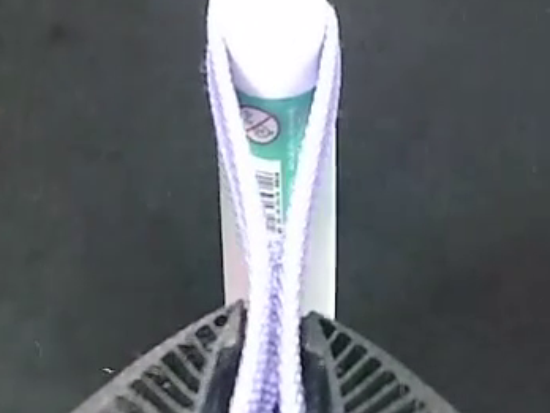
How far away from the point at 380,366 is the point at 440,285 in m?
0.24

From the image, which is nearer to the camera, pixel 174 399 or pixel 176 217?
pixel 174 399

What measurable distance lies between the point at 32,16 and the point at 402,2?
0.20 m

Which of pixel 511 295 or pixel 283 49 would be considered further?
pixel 511 295

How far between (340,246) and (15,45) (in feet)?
0.66

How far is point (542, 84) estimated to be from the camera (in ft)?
1.23

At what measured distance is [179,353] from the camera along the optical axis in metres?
0.12

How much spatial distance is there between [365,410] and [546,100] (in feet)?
1.02

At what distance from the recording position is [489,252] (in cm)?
35.1

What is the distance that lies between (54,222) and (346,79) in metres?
0.17

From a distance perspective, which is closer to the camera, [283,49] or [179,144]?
[283,49]

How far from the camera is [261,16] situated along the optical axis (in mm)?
127

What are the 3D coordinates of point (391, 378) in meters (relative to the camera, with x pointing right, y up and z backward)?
(0.019, -0.028, -0.113)

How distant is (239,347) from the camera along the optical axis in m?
0.12

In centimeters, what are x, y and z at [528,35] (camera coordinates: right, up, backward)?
(13.8, 9.3, -38.1)

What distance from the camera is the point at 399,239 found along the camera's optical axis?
13.92 inches

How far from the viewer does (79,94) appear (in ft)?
1.24

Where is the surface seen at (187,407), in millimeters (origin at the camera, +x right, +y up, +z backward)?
(-13, -30, -106)

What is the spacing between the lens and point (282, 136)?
141 millimetres

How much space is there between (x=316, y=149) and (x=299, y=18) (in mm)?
24

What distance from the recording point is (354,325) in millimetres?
343
